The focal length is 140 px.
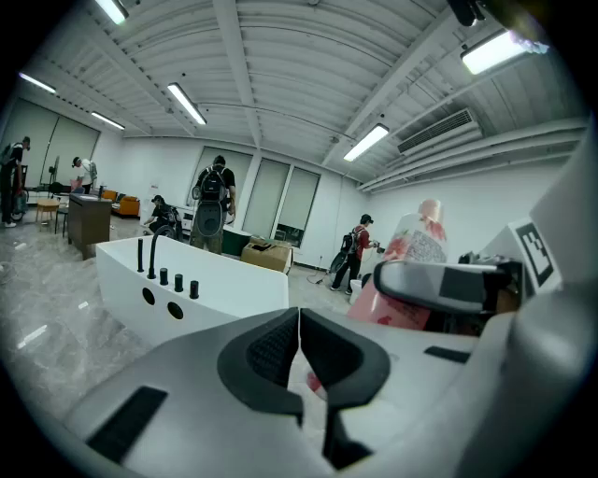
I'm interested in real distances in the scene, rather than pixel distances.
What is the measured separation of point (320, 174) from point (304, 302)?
3.276 metres

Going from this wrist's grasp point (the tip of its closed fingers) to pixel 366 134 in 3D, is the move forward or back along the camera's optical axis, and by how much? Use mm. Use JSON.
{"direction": "forward", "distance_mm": 1634}

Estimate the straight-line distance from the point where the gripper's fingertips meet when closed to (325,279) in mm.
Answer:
3392

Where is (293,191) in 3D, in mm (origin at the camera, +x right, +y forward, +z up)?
(-158, 3755, 1307)

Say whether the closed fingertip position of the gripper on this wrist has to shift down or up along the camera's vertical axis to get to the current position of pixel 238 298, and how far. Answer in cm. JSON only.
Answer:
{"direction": "down", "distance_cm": 29.1}

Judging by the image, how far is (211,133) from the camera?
3001mm

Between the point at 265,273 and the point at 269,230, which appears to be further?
the point at 269,230

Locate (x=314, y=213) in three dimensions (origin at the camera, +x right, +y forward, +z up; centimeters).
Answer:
(40.5, 381.9, 71.7)

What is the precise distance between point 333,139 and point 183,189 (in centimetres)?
407.6

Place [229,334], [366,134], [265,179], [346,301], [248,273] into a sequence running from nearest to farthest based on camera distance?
[229,334] → [248,273] → [366,134] → [346,301] → [265,179]

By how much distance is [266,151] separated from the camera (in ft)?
11.411

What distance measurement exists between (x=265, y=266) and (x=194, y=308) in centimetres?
175.1

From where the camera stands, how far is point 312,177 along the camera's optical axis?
148.06 inches

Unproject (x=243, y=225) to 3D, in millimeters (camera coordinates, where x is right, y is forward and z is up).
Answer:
(-1554, 3744, 387)

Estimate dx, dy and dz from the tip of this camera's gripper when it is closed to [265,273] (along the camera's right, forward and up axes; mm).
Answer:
(-320, 1155, -258)

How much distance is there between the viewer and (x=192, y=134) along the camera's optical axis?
2844mm

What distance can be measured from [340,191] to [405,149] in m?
2.145

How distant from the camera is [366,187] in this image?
3.547m

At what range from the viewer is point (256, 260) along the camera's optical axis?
229.6 centimetres

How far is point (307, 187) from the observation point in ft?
12.398

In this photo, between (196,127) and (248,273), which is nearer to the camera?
(248,273)

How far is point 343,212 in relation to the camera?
388.7 cm

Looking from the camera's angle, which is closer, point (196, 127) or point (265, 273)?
point (265, 273)

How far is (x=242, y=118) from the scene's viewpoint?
235.6 centimetres

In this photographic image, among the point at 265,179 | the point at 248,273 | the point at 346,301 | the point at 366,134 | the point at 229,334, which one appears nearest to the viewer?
the point at 229,334

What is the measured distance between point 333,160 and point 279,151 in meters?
1.389

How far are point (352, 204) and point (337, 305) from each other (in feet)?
9.358
